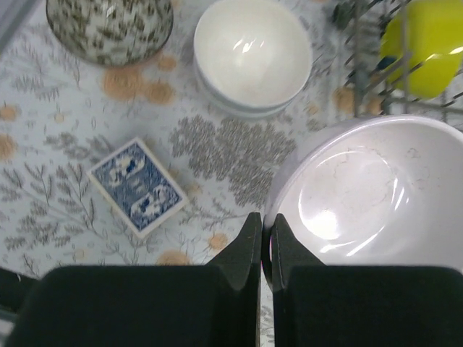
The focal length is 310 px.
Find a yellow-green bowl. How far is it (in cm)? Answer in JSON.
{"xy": [438, 17], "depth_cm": 30.3}
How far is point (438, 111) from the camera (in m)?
0.454
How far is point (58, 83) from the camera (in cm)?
34.1
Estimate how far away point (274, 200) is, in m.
0.122
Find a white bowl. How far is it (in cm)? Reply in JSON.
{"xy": [252, 46], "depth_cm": 33.1}
